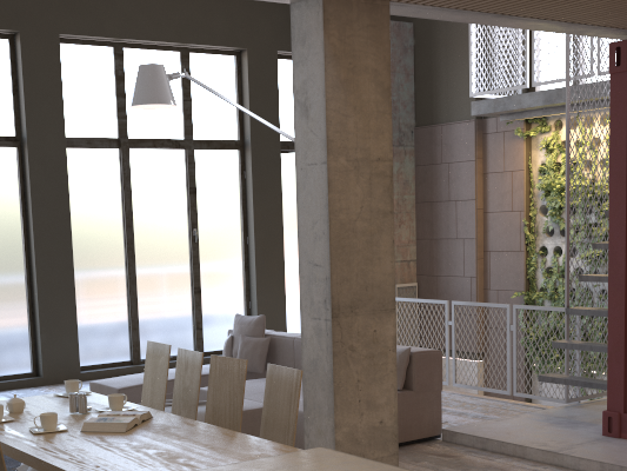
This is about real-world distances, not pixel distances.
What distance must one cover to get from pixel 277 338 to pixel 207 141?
474 centimetres

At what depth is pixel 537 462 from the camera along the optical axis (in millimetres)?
7927

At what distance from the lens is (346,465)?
13.7 feet

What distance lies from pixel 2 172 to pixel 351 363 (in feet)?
24.6

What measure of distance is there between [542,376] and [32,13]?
747cm

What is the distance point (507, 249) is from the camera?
43.9 feet

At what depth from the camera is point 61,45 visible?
13.1m

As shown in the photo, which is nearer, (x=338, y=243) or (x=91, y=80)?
(x=338, y=243)

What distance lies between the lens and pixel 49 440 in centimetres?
503

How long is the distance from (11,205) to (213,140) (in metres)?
3.01

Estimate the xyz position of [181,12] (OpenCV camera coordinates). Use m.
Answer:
(-1.73, -2.87, 13.88)

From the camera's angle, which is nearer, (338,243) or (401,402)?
(338,243)

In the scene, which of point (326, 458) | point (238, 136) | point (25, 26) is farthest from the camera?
point (238, 136)

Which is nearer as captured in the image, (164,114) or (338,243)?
(338,243)

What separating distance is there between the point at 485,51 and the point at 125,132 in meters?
4.63

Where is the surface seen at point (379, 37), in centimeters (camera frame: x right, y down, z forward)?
(40, -121, 662)

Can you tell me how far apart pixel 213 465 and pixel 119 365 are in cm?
930

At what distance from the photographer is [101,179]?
527 inches

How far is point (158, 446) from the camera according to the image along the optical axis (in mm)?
4818

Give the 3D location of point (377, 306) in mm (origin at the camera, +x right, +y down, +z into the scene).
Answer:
(405, 459, 6605)

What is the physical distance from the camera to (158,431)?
519 centimetres

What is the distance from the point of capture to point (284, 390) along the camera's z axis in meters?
5.21

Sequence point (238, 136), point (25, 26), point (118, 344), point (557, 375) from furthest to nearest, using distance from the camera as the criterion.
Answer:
point (238, 136)
point (118, 344)
point (25, 26)
point (557, 375)
